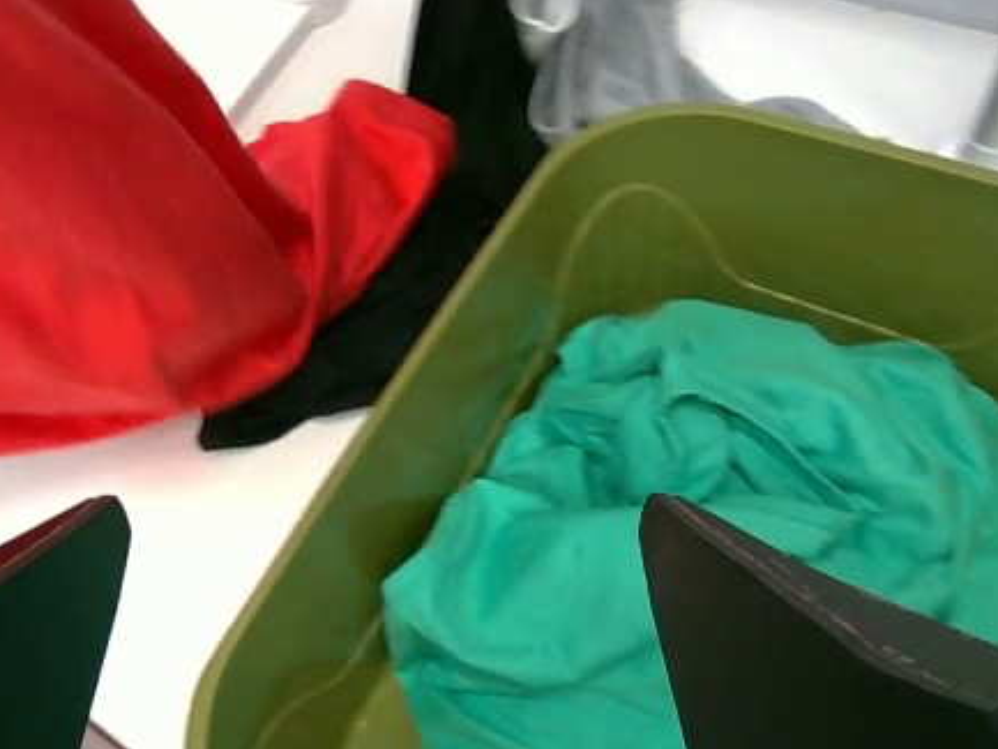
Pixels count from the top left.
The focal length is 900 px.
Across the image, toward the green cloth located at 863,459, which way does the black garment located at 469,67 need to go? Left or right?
Right
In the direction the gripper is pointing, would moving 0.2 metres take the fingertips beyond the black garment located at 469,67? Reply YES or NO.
NO
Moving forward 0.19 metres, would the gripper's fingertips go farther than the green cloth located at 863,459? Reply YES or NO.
YES
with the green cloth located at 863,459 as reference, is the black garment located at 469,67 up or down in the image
Up
